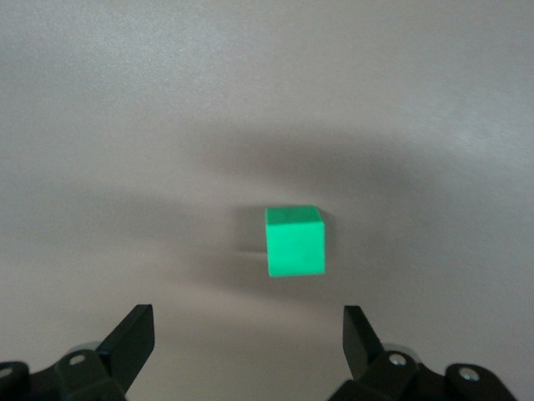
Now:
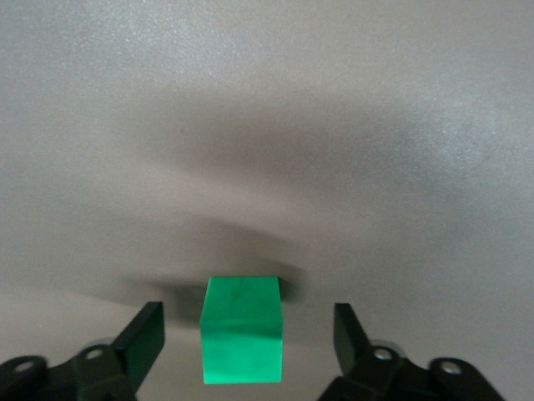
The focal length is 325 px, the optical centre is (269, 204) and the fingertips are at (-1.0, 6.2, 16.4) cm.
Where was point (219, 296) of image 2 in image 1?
[275, 216]
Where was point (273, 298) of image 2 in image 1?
[314, 214]
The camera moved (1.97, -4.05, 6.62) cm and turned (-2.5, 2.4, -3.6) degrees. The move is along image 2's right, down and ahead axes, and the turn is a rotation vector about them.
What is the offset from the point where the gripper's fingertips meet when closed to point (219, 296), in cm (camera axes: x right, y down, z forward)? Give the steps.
Match in image 1: (275, 216)
Lens distortion: small
With the camera's turn undone = (275, 216) rotated by (2.5, -2.4, 3.6) degrees = (261, 202)
Shift in y = 202 − 296 = -94 px
Pixels from centre = 202 − 204 = -2 px
Depth = (focal length × move down − pixels from centre × move ahead) ÷ shift = (325 × (-4.05) − (-2) × 6.62) ÷ (-94) = (-1316.25 − (-13.24)) ÷ (-94) = -1303.01 ÷ (-94) = 13.9 cm
Right of the camera = (x − centre x) × depth ÷ focal length = (219 − 269) × 13.9 ÷ 325 = -2.1 cm
Down from the camera = (y − centre y) × depth ÷ focal length = (296 − 204) × 13.9 ÷ 325 = 3.9 cm
Offset = (right, down, depth) − fingertips = (-2.1, 3.9, 13.9) − (-1.0, 6.2, 16.4) = (-1.1, -2.3, -2.5) cm
Between the fingers? no
